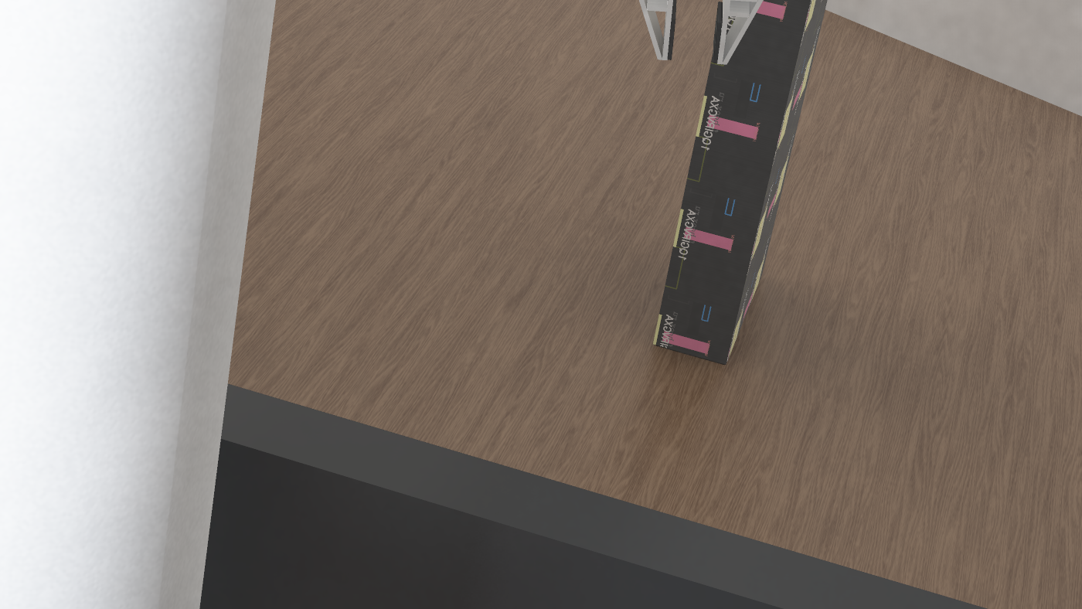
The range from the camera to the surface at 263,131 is 278 centimetres.
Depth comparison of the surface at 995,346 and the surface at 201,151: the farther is the surface at 995,346.
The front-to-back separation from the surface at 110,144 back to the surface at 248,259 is 225 centimetres.
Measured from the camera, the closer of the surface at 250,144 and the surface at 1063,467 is the surface at 250,144.
